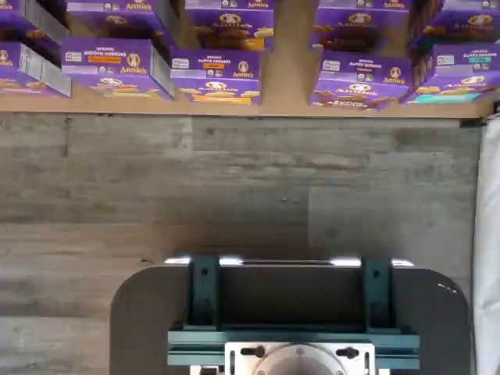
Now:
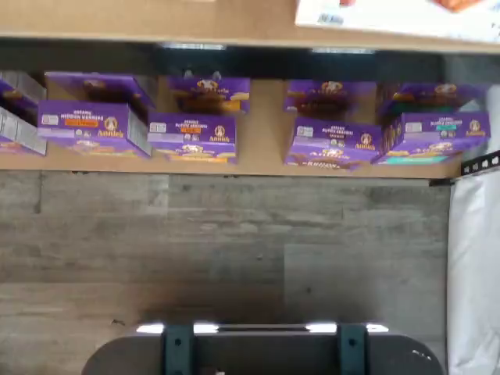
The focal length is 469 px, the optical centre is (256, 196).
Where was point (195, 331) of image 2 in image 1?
[221, 263]
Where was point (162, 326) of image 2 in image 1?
[189, 258]
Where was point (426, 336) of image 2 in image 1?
[451, 278]
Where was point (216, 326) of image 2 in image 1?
[241, 261]
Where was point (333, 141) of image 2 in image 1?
[361, 75]
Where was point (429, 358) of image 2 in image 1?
[455, 291]
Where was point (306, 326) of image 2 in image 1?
[330, 261]
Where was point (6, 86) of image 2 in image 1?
[29, 25]
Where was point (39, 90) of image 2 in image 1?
[62, 31]
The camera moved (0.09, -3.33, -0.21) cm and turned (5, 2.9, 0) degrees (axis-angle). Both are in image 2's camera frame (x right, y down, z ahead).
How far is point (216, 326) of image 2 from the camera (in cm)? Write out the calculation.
In image 1: (241, 261)
Lens distortion: small
With the camera's turn undone = (241, 261) rotated by (-5, -2.9, 0) degrees = (217, 304)
Disparity in y = 304 - 326 = -22 px
Pixels from centre = 304 - 196 = 108 px
Depth = (focal length · move down - pixels from centre · move ahead) / disparity = (469 · (-3.33) - 108 · (-0.21)) / (-22) = (-1561.77 - (-22.68)) / (-22) = -1539.09 / (-22) = 70.0 cm
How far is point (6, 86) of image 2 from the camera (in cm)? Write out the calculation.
In image 1: (29, 25)
Lens distortion: small
With the camera's turn undone = (29, 25) rotated by (-5, -2.9, 0) degrees = (6, 66)
Disparity in y = 66 - 86 = -20 px
Pixels from centre = 66 - 196 = -130 px
Depth = (focal length · move down - pixels from centre · move ahead) / disparity = (469 · (-3.33) - (-130) · (-0.21)) / (-20) = (-1561.77 - 27.3) / (-20) = -1589.07 / (-20) = 79.5 cm
